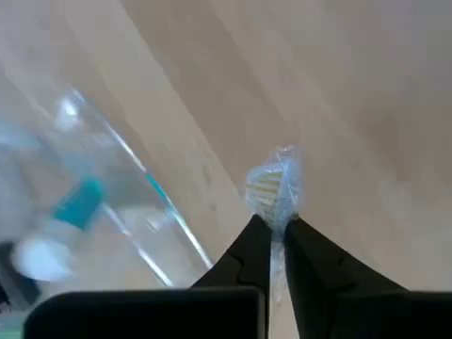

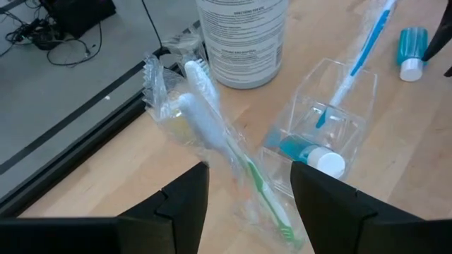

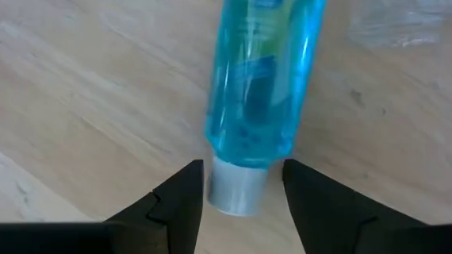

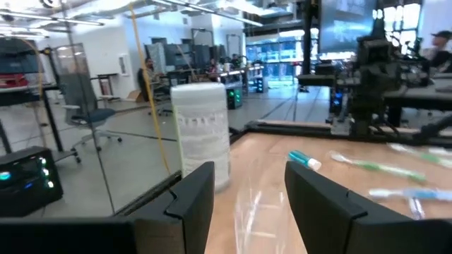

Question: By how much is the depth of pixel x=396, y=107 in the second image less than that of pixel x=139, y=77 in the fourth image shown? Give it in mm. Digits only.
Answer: 5417

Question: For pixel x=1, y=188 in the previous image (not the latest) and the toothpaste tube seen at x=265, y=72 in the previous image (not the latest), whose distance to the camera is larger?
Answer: pixel x=1, y=188 in the previous image (not the latest)

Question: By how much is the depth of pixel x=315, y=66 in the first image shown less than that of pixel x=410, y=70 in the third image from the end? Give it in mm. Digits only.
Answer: 154

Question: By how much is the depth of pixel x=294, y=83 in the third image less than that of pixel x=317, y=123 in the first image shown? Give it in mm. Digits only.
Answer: 57

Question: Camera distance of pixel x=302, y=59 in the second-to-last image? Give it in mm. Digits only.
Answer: 87

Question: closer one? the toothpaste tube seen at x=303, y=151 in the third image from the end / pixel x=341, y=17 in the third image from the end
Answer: toothpaste tube seen at x=303, y=151 in the third image from the end

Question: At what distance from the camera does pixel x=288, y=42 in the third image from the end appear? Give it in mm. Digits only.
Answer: 370

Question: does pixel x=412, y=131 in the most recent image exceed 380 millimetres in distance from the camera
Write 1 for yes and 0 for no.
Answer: 1

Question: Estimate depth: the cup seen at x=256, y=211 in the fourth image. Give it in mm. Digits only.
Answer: 397

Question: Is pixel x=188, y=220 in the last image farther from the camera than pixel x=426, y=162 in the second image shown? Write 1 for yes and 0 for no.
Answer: 0

